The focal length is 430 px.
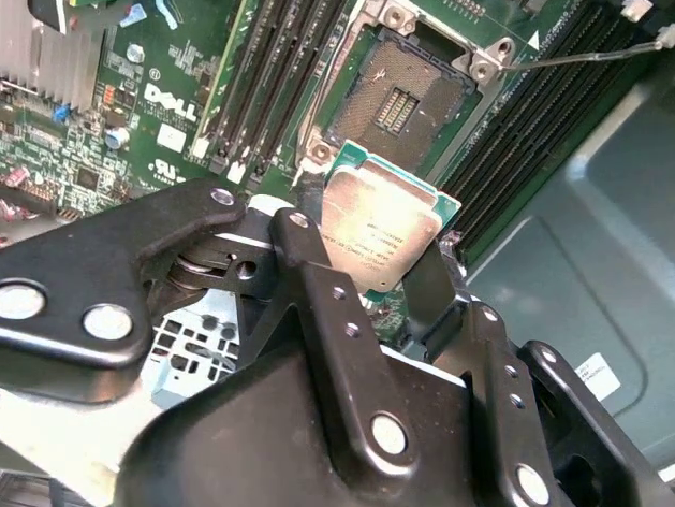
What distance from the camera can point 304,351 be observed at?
0.247ft

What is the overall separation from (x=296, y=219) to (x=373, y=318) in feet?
0.626

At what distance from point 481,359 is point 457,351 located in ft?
0.046

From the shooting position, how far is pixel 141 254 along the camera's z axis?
74 mm

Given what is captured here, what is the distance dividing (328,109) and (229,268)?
130 mm

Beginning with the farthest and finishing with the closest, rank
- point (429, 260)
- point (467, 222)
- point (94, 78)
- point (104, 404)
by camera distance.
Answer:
point (467, 222), point (94, 78), point (429, 260), point (104, 404)

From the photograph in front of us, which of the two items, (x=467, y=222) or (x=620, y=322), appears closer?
(x=620, y=322)

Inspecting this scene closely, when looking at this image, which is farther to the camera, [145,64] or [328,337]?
[145,64]

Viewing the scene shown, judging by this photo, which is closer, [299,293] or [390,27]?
[299,293]

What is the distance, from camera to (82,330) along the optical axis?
0.184 ft

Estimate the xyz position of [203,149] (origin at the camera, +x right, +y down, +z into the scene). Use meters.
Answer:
(-0.064, -0.050, 0.203)

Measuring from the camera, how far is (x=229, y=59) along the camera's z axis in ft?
0.570

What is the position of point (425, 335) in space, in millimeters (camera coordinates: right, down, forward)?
(27, 25, 130)

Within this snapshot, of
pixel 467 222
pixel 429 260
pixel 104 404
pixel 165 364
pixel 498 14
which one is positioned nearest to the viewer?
pixel 104 404

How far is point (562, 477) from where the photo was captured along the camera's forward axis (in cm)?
9.5

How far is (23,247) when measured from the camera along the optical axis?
0.206 ft

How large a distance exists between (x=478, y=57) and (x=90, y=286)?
18.4 centimetres

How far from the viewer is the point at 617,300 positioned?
0.162 meters

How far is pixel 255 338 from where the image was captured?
0.098 m

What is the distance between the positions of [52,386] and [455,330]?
0.095m

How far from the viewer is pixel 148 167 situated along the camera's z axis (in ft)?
0.756

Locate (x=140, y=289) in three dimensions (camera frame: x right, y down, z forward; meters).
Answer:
(-0.032, 0.006, 0.068)

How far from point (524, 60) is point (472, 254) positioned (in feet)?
0.357
